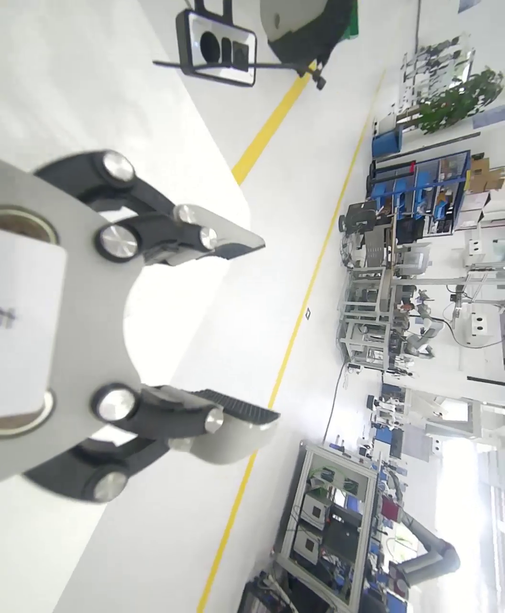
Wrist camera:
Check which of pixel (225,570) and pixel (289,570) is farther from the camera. Pixel (289,570).
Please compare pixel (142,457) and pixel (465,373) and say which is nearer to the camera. Pixel (142,457).
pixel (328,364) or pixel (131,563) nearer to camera Pixel (131,563).
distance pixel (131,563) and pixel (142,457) Around 1.62m.
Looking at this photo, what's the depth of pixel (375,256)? Around 3.89m.
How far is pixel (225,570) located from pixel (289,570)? Around 0.98m.
